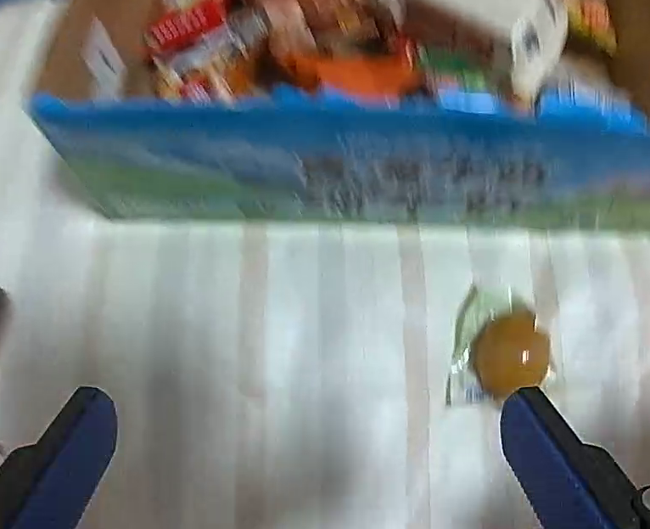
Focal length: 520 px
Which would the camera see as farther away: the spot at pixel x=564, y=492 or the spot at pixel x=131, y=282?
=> the spot at pixel x=131, y=282
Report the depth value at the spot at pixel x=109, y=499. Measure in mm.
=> 215 millimetres
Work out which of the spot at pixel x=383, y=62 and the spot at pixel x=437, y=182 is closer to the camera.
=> the spot at pixel x=437, y=182
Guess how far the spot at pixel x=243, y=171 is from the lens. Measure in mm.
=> 212 millimetres
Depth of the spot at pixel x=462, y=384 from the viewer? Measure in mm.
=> 243 millimetres
